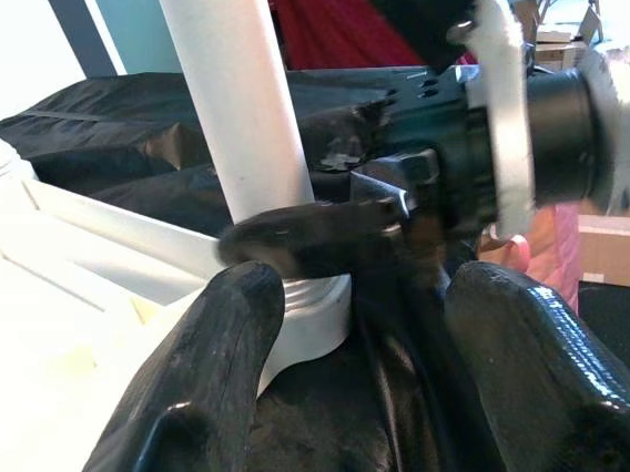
**Question:** I'd like to know which is nearer the camera: the spot at (436, 187) or the spot at (268, 305). Use a full sentence.
**Answer:** In this photo, of the spot at (436, 187) and the spot at (268, 305), the one closer to the camera is the spot at (268, 305).

**Question:** I'd like to know which is nearer the camera: the spot at (2, 157) or the spot at (400, 355). Use a full sentence.
**Answer:** In this photo, of the spot at (2, 157) and the spot at (400, 355), the one closer to the camera is the spot at (400, 355).

**Question:** I'd like to know which is nearer the camera: the spot at (565, 359) or the spot at (613, 182). Use a full sentence.
**Answer:** In this photo, of the spot at (565, 359) and the spot at (613, 182), the one closer to the camera is the spot at (565, 359).

